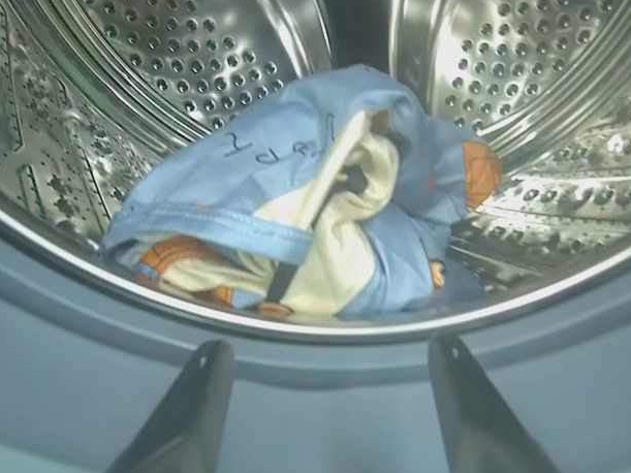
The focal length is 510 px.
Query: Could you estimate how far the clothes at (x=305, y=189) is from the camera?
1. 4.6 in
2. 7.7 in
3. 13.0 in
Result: 2
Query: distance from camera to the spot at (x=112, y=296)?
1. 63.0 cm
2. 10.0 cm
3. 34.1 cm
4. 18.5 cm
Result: 4
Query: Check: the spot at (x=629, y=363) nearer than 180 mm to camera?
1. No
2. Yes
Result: 2
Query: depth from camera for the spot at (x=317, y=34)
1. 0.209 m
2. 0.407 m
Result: 2
